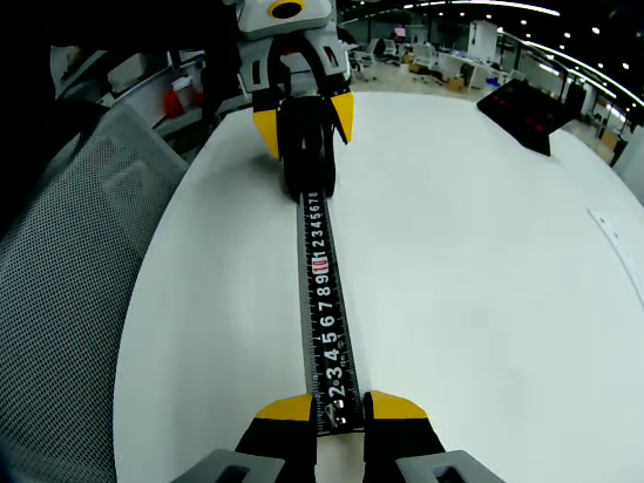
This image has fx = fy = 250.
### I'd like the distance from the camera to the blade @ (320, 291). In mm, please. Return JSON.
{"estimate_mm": 151}

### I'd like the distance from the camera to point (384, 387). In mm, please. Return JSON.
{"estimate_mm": 118}

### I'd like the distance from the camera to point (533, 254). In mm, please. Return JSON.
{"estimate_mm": 163}

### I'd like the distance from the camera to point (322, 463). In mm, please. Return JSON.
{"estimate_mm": 92}

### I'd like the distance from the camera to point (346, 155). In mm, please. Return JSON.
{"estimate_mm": 278}

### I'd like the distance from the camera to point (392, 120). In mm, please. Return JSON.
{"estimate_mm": 347}

